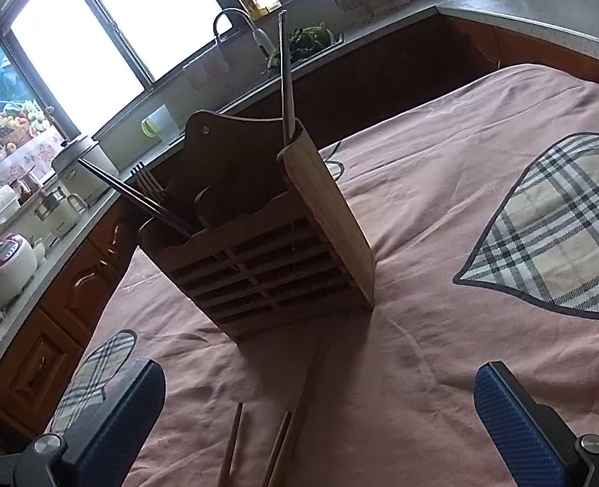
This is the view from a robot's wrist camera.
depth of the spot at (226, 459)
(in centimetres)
24.1
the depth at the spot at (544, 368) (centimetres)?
17.1
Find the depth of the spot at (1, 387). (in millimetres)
779
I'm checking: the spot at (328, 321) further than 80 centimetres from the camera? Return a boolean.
False
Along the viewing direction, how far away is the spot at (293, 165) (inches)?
9.5
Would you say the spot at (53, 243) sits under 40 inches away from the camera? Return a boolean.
False
